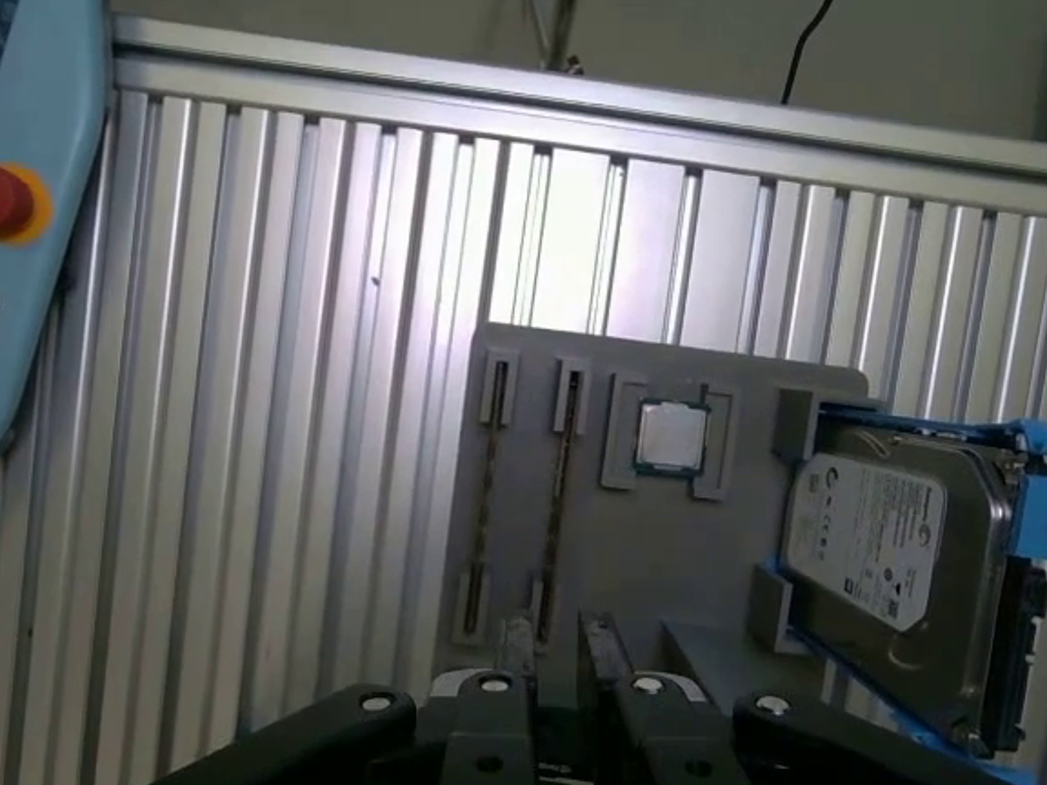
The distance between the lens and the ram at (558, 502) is 14 inches.
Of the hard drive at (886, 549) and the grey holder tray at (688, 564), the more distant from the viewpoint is the grey holder tray.
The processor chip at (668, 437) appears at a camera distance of 14 inches.
